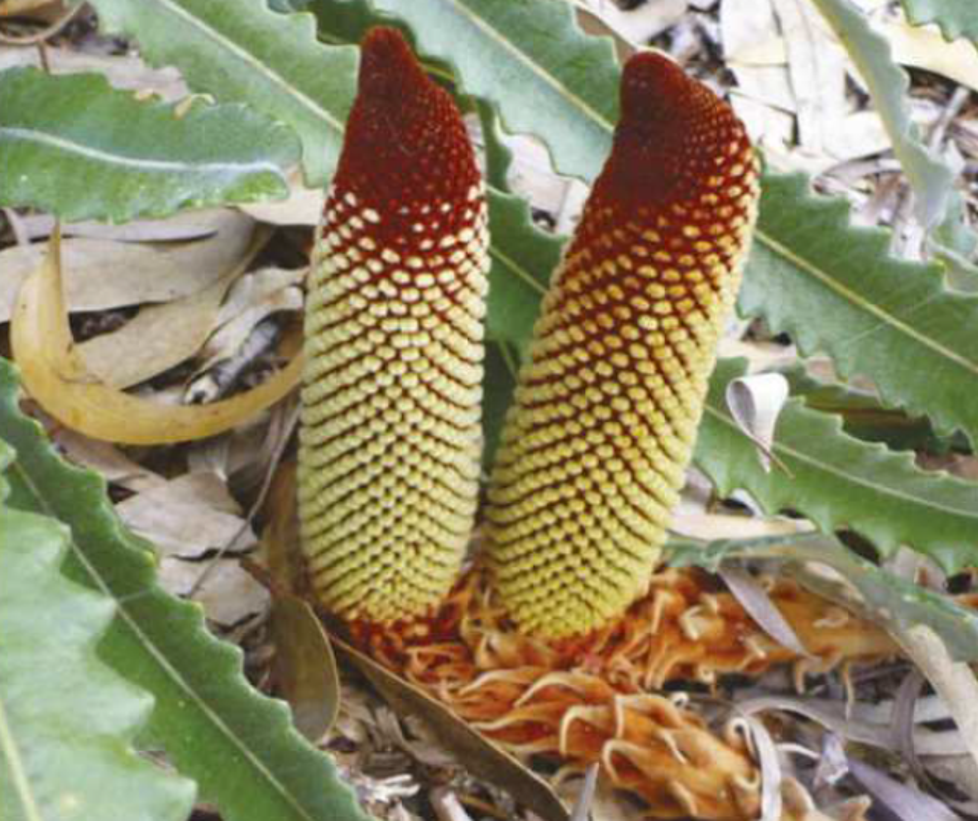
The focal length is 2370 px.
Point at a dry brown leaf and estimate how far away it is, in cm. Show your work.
Position in the image: (100, 399)
Endpoints: (11, 332), (231, 427)
Span in the image = √((231 − 11)² + (427 − 332)²) = 240 px
Real span ≈ 5.7 cm
Depth = focal length × real span / span in the image = 2370 × 5.7 / 240 = 56.3 cm
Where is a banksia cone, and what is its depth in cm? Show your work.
Position in the image: (396, 350)
Endpoints: (382, 621), (405, 43)
Span in the image = √((405 − 382)² + (621 − 43)²) = 578 px
Real span ≈ 12.2 cm
Depth = focal length × real span / span in the image = 2370 × 12.2 / 578 = 50.0 cm
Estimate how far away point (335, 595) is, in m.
0.55
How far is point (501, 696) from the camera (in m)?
0.56
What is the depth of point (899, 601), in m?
0.56
